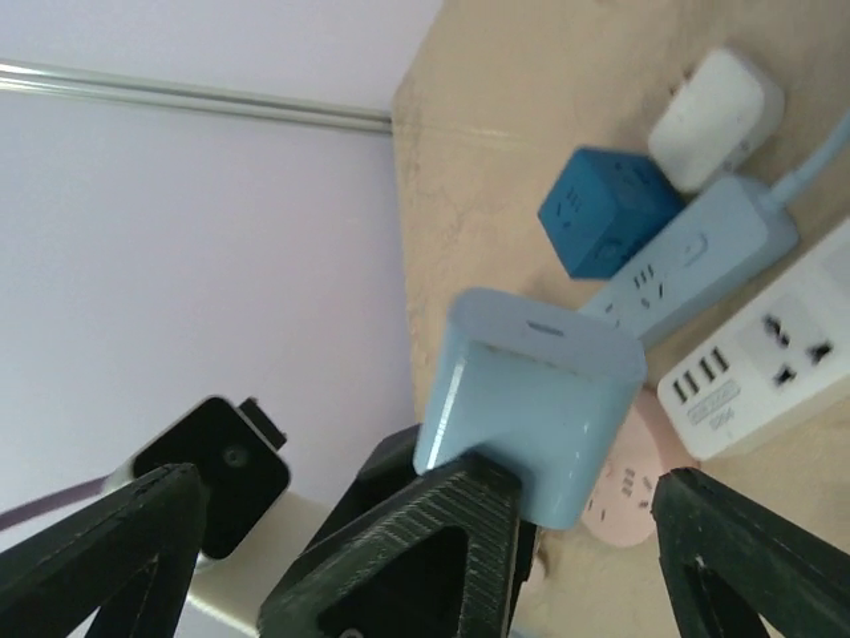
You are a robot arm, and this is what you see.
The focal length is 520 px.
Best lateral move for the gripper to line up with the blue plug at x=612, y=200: right.
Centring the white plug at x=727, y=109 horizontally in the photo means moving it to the left.
